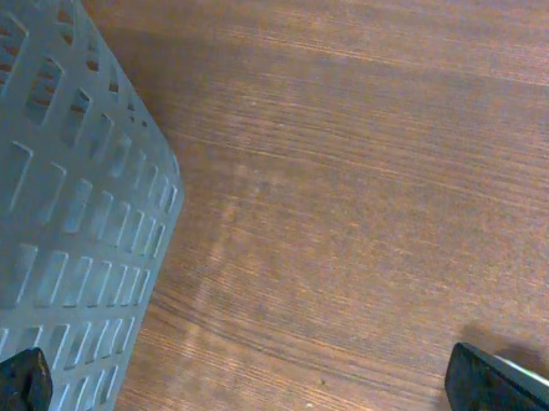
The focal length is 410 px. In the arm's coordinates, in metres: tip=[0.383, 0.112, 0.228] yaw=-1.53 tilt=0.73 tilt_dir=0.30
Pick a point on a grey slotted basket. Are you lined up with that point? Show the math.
Grey slotted basket: at (19, 194)
Where the gripper would land if lowered vertically: (316, 340)
Gap right in the picture ~ -0.102 m
Gap up in the picture ~ 0.060 m
Picture right, in the arm's axes = (cos(yaw), sin(yaw)) = (cos(-1.53), sin(-1.53)) = (0.041, -0.999)
Picture up, in the arm's axes = (-sin(yaw), cos(yaw)) = (0.999, 0.041)
Move = gap right * picture right + gap up * picture up = -0.102 * (0.041, -0.999) + 0.060 * (0.999, 0.041) = (0.056, 0.104) m
Target = tip + move = (0.383, 0.112) + (0.056, 0.104) = (0.439, 0.216) m
Distance to move = sqrt(0.056**2 + 0.104**2) = 0.118 m
Lined up (within 0.02 m)? 0.118 >= 0.02, so no
